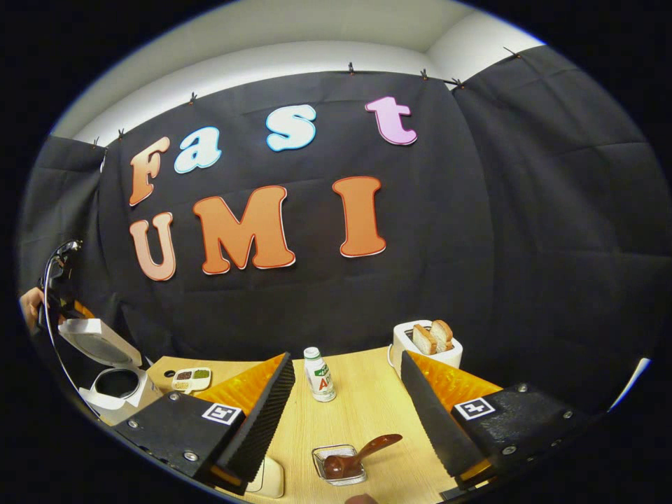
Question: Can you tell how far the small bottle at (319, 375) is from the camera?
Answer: 0.442m

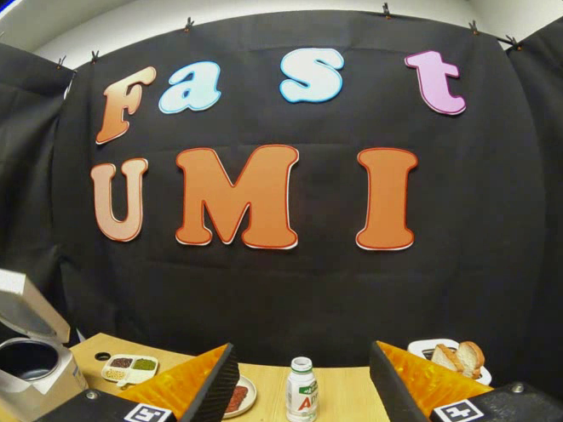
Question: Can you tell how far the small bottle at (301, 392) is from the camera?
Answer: 0.372m

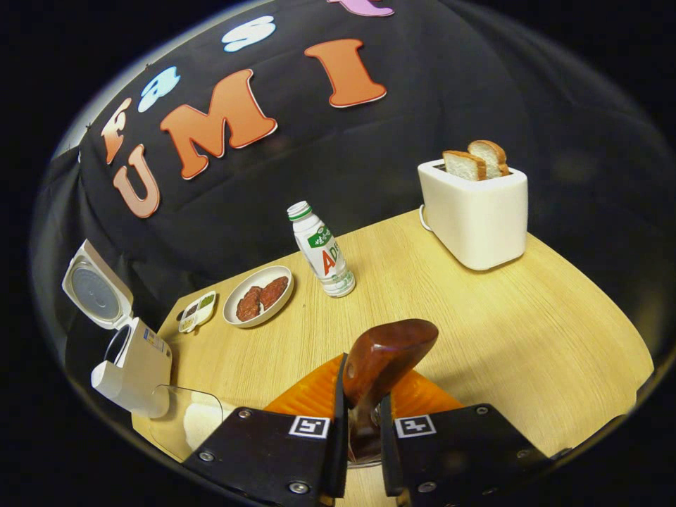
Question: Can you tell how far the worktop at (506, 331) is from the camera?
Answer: 0.203m

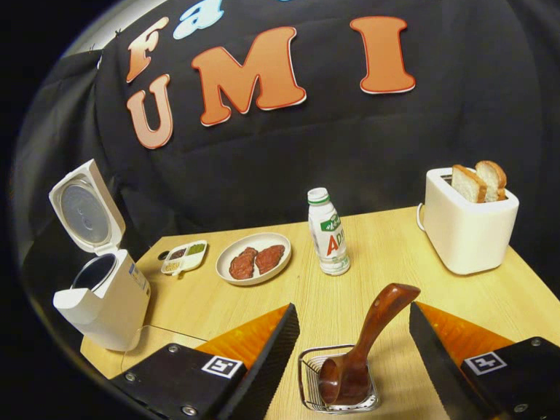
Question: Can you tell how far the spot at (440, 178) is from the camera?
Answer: 0.361m

